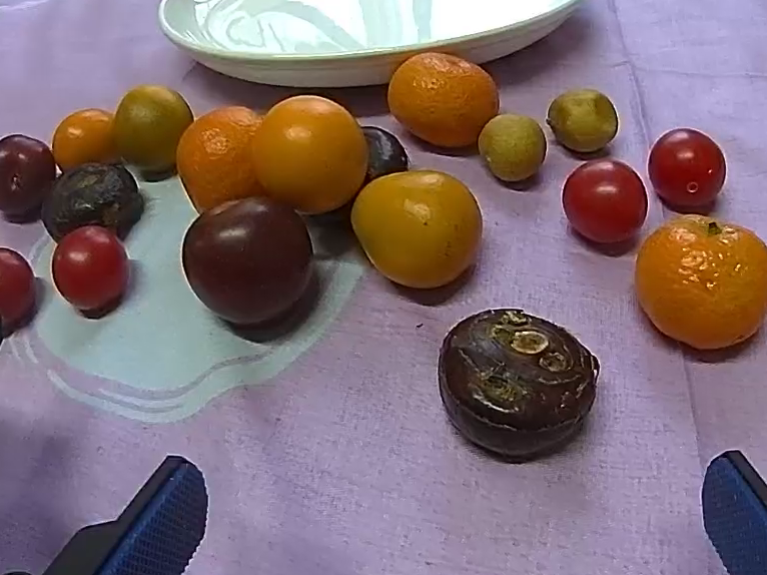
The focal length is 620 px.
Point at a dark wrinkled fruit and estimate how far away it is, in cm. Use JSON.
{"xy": [518, 383], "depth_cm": 14.7}
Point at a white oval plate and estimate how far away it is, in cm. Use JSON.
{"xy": [323, 3], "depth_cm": 35.0}
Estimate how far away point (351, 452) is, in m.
0.160
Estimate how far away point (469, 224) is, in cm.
18.4
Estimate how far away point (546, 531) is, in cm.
14.2
